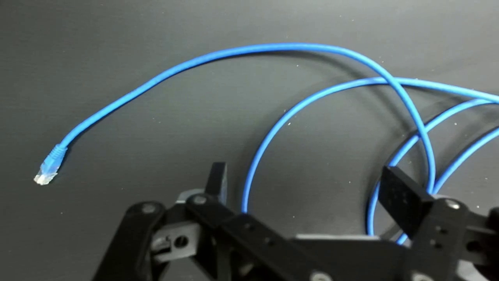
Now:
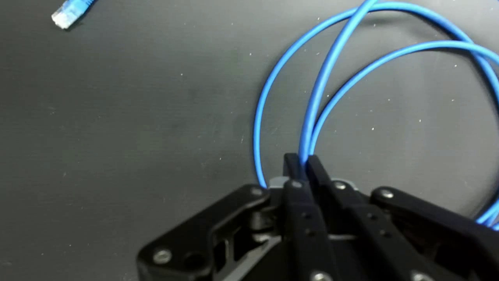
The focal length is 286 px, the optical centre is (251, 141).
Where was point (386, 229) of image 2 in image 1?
on the gripper
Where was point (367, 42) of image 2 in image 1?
[454, 137]
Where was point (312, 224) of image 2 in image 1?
on the gripper
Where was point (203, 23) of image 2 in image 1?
[303, 168]
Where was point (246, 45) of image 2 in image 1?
[345, 173]
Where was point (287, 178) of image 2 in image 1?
on the gripper
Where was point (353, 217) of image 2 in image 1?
on the gripper
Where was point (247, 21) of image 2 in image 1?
[341, 155]
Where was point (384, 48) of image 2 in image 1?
[472, 137]
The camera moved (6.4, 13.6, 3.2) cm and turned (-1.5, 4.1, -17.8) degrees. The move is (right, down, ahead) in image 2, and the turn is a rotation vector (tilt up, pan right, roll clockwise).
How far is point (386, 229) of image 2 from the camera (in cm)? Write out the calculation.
In image 1: it moves with the camera, so can't triangulate
Depth by eye ~ 9.2 cm
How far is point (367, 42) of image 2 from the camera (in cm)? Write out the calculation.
In image 1: (454, 137)
Lens distortion: small
With the camera's turn undone = (454, 137) rotated by (1.5, -4.1, 17.8) degrees = (418, 186)
Parallax in y = 186 - 42 = 144 px
Pixels from centre = 186 - 141 = 45 px
Depth = (focal length * move down - pixels from centre * move ahead) / parallax = (286 * 13.6 - 45 * 3.2) / 144 = (3889.6 - 144) / 144 = 3745.6 / 144 = 26.0 cm
